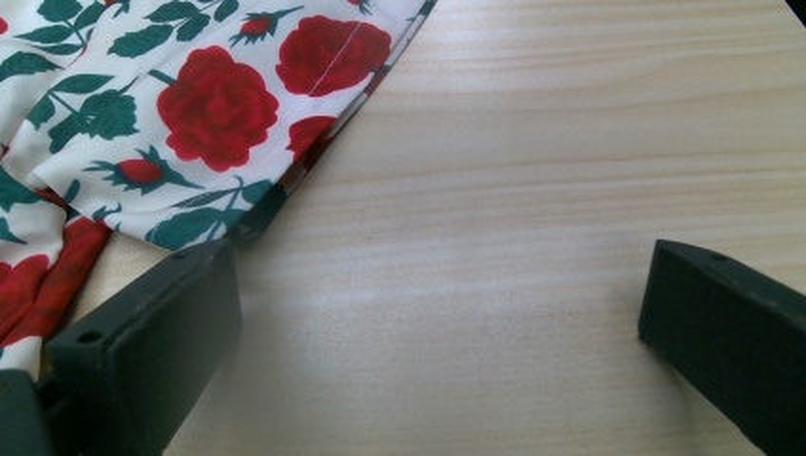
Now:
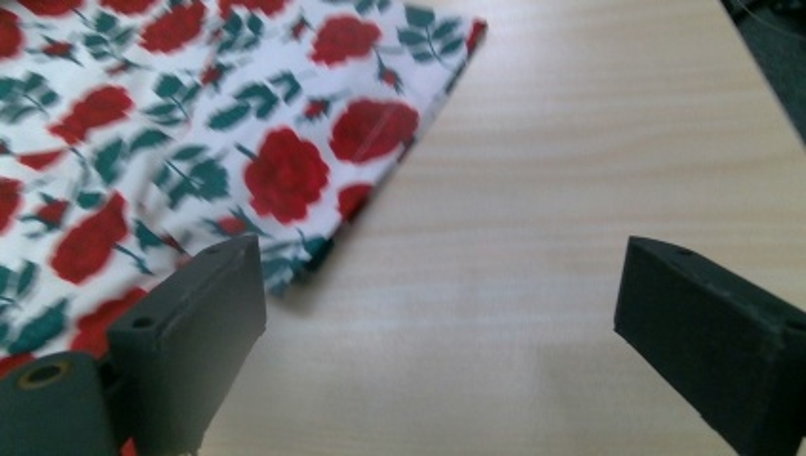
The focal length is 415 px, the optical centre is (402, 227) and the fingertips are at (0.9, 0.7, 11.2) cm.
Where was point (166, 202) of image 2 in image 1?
[45, 143]
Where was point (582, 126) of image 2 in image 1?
[587, 52]
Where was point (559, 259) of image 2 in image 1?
[575, 206]
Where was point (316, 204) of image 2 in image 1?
[260, 144]
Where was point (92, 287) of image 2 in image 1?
out of view
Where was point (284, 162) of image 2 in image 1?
[216, 90]
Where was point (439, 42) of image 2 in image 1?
out of view
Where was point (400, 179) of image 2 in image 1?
[368, 113]
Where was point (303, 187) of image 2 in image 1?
[242, 123]
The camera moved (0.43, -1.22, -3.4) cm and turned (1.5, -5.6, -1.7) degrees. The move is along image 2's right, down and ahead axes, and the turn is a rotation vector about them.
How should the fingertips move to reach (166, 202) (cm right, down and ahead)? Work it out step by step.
Match in image 1: (45, 143)
Lens distortion: small
Corrected for the turn = (45, 143) rotated by (-1.5, 5.6, 1.7) degrees = (114, 151)
Disparity in x = 114 - 166 = -52 px
Pixels from centre = 114 - 402 = -288 px
Depth = (focal length * move right - pixels from centre * move ahead) / disparity = (415 * 0.43 - (-288) * (-3.4)) / (-52) = (178.45 - 979.2) / (-52) = -800.75 / (-52) = 15.4 cm
Right of the camera = (x - centre x) * depth / focal length = (166 - 402) * 15.4 / 415 = -8.8 cm
Down from the camera = (y - centre y) * depth / focal length = (202 - 227) * 15.4 / 415 = -0.9 cm
Offset = (right, down, depth) - fingertips = (-8.8, -0.9, 15.4) - (0.9, 0.7, 11.2) = (-9.7, -1.6, 4.2) cm
Between the fingers? no
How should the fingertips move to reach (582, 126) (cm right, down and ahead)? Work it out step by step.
Match in image 1: (587, 52)
Lens distortion: small
Corrected for the turn = (587, 52) rotated by (-1.5, 5.6, 1.7) degrees = (641, 63)
Disparity in y = 63 - 126 = -63 px
Pixels from centre = 63 - 227 = -164 px
Depth = (focal length * move down - pixels from centre * move ahead) / disparity = (415 * (-1.22) - (-164) * (-3.4)) / (-63) = (-506.3 - 557.6) / (-63) = -1063.9 / (-63) = 16.9 cm
Right of the camera = (x - centre x) * depth / focal length = (582 - 402) * 16.9 / 415 = 7.3 cm
Down from the camera = (y - centre y) * depth / focal length = (126 - 227) * 16.9 / 415 = -4.1 cm
Offset = (right, down, depth) - fingertips = (7.3, -4.1, 16.9) - (0.9, 0.7, 11.2) = (6.4, -4.8, 5.7) cm
Between the fingers? no
